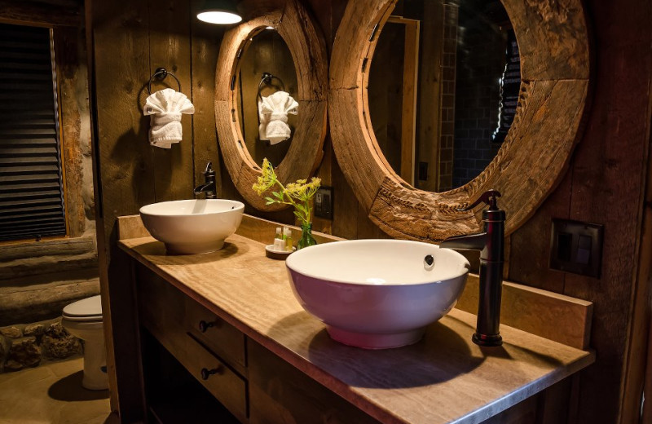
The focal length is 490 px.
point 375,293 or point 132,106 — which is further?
point 132,106

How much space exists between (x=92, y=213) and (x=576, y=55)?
332 centimetres

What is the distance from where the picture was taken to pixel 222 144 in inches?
98.7

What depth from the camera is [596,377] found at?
104 centimetres

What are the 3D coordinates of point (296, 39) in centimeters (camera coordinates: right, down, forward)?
(-12, -68, 191)

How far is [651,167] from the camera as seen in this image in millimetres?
948

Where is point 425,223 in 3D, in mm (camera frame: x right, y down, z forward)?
(289, 32, 1410)

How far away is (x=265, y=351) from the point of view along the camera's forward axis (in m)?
1.24

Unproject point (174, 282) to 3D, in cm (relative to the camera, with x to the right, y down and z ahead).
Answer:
(-51, 24, 165)

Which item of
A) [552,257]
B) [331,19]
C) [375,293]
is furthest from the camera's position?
[331,19]

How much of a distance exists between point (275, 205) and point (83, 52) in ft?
7.08

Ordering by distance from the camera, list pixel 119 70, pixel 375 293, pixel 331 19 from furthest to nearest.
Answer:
pixel 119 70 → pixel 331 19 → pixel 375 293

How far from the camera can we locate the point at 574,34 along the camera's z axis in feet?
3.34

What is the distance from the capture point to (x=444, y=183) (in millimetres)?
1377

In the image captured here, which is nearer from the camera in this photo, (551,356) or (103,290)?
(551,356)

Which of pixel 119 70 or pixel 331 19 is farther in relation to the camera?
pixel 119 70

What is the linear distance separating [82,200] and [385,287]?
3.14 m

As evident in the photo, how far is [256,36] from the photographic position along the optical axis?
226cm

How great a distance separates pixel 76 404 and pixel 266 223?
172 centimetres

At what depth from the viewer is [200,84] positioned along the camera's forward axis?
2.50 metres

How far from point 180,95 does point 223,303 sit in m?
1.33

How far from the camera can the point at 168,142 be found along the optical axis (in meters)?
2.30

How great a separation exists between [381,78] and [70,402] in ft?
8.54
